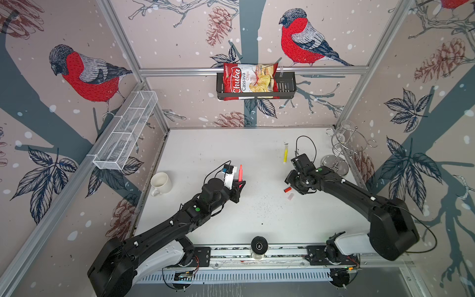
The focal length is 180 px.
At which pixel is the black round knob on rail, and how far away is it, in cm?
(259, 245), 67.2 cm
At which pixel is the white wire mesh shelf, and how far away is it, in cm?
(113, 155), 70.7 cm
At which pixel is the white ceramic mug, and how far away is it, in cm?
(161, 183), 89.4 cm
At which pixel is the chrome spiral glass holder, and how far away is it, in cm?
(348, 142), 115.2 cm
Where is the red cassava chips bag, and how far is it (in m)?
(238, 77), 0.891 m
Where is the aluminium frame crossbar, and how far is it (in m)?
(143, 71), 0.937 m
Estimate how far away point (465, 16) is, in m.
0.53
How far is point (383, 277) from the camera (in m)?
0.71
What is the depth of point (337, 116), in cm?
122.1
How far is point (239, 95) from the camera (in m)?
0.91
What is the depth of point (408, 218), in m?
0.44
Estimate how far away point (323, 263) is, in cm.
72.7
